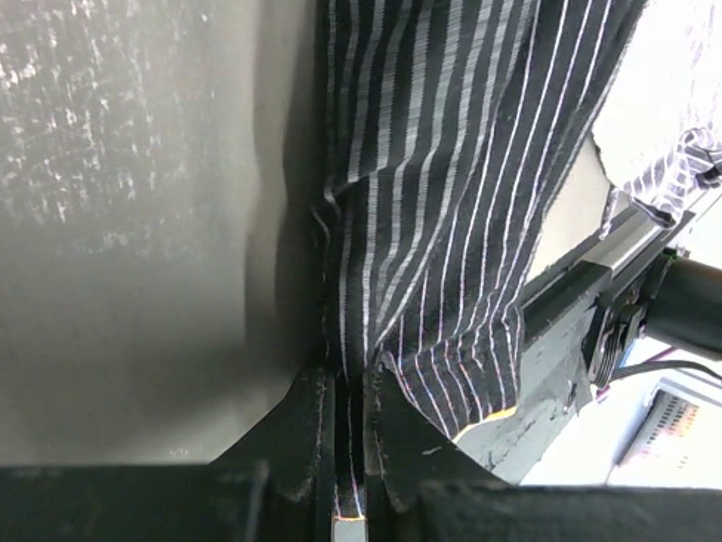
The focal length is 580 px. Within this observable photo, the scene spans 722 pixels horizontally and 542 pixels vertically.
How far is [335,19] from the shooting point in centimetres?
10.9

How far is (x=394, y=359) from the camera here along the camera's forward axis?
0.473 feet

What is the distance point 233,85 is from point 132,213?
0.094 ft

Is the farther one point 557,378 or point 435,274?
point 557,378

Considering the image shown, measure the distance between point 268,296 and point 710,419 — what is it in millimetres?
814

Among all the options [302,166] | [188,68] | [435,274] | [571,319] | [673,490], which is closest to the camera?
[673,490]

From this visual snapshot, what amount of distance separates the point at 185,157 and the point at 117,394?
0.148 feet

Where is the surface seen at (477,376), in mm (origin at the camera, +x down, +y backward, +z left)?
(31, -170, -34)

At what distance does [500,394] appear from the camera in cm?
17.7

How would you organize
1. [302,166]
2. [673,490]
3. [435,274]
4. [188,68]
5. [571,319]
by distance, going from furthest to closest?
[571,319]
[435,274]
[302,166]
[188,68]
[673,490]

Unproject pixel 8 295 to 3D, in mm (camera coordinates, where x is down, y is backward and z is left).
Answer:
(4, -83, 52)

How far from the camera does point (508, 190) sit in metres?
0.15

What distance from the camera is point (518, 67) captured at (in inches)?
5.04

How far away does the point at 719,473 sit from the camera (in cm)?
71.6

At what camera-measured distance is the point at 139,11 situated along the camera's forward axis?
0.09m

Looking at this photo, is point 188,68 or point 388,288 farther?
point 388,288

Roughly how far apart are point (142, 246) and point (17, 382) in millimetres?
29

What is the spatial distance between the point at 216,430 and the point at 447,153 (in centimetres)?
7.9

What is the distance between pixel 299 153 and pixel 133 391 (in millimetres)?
57

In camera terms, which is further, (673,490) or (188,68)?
(188,68)

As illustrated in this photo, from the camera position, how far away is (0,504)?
0.106 ft

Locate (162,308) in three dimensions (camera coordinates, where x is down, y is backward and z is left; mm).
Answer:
(7, -106, 37)

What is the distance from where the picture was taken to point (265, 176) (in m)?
0.12
